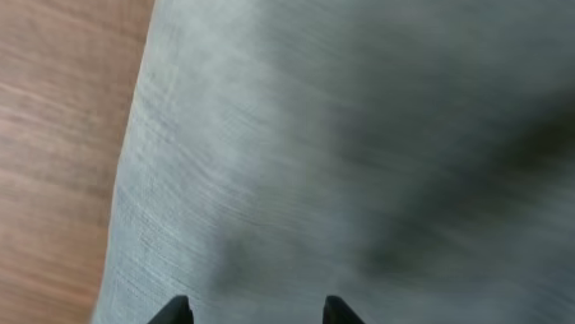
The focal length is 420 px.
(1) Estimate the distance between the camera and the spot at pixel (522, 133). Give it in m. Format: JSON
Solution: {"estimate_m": 0.150}
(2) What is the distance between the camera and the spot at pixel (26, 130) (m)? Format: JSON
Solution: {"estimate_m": 0.147}
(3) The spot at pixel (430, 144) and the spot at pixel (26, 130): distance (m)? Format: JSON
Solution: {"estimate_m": 0.147}
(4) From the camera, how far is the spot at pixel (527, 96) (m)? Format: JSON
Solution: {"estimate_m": 0.145}
